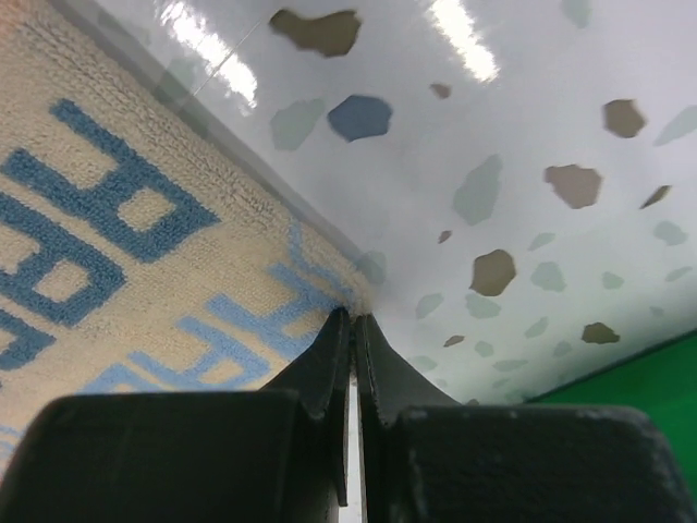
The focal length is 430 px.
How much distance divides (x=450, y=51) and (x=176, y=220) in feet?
0.28

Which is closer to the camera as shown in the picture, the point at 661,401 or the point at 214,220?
the point at 214,220

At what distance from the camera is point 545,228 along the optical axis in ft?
0.44

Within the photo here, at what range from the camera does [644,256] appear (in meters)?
0.14

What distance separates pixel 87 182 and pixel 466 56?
10.2 centimetres

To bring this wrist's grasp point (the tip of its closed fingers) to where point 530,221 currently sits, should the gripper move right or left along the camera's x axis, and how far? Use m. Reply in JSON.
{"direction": "right", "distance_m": 0.055}

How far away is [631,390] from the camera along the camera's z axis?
0.565 feet

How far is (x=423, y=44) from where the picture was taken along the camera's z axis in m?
0.10

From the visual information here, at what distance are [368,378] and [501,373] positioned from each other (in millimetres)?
116

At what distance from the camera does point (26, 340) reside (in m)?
0.15

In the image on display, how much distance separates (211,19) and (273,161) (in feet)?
0.12

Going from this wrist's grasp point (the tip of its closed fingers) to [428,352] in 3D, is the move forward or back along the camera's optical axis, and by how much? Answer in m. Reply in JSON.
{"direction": "forward", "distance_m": 0.023}

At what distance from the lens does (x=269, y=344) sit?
157mm

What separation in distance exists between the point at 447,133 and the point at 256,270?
0.07m

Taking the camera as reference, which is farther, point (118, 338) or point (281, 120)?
point (118, 338)

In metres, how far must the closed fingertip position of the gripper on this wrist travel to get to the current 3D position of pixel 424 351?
0.04

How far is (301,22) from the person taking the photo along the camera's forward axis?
92 mm

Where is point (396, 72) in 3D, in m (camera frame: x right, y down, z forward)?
(0.009, -0.046, 0.100)

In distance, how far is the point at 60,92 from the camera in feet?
0.32

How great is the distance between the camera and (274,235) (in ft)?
0.42

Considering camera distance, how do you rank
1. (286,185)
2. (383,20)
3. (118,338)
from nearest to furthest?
1. (383,20)
2. (286,185)
3. (118,338)

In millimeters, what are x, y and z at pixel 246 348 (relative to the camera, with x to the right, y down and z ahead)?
(-41, 29, 157)

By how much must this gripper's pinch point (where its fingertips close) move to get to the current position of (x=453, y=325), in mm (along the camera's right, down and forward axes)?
(38, 4, 12)

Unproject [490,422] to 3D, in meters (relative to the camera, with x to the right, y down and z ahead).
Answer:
(0.010, 0.012, 0.032)

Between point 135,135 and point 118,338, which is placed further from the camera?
point 118,338

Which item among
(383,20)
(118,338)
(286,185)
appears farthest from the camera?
(118,338)

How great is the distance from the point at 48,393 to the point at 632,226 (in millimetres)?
218
